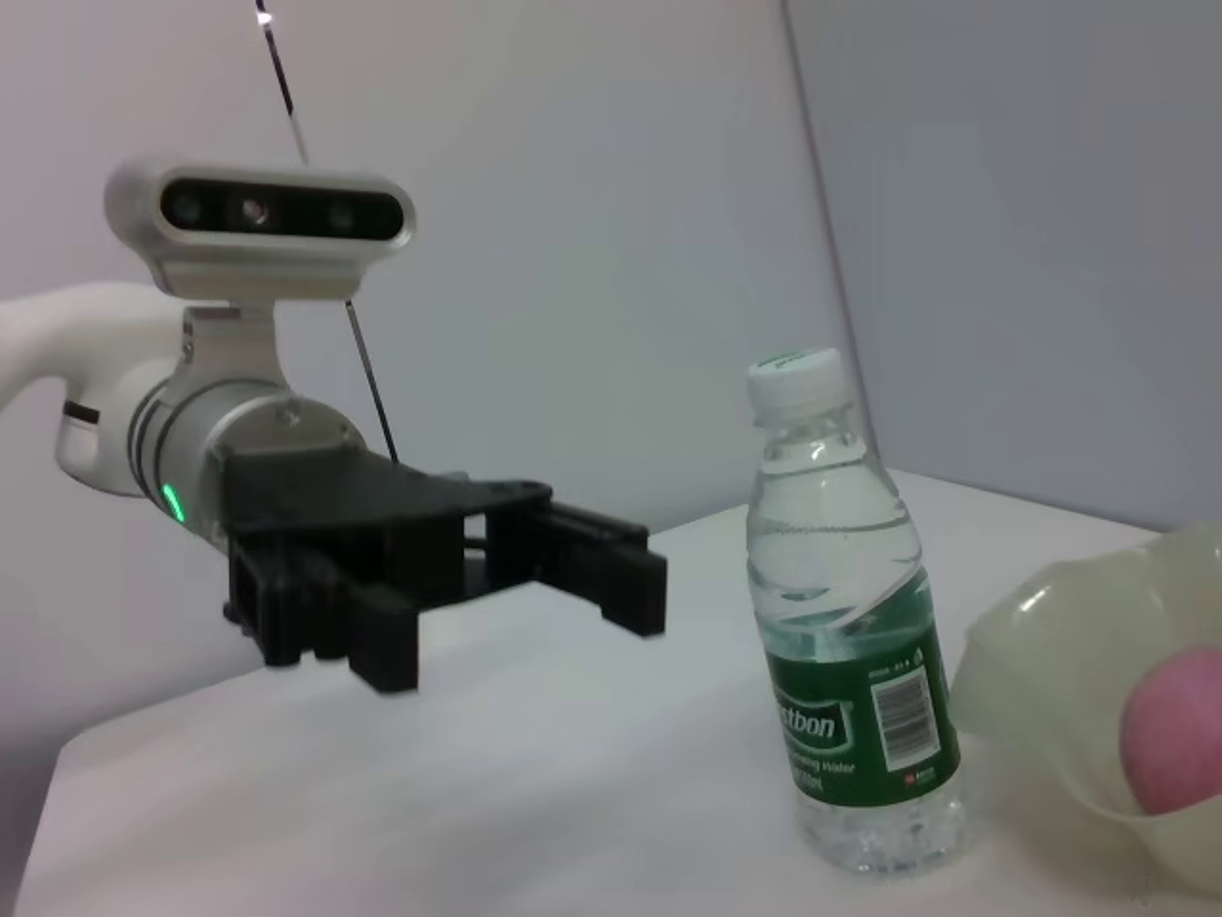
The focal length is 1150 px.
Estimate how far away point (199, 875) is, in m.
0.506
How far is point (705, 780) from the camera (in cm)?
48.5
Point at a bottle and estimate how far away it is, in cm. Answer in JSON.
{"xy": [854, 633], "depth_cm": 37.3}
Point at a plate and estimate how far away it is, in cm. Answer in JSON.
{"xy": [1070, 688], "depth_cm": 43.6}
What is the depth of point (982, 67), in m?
0.652
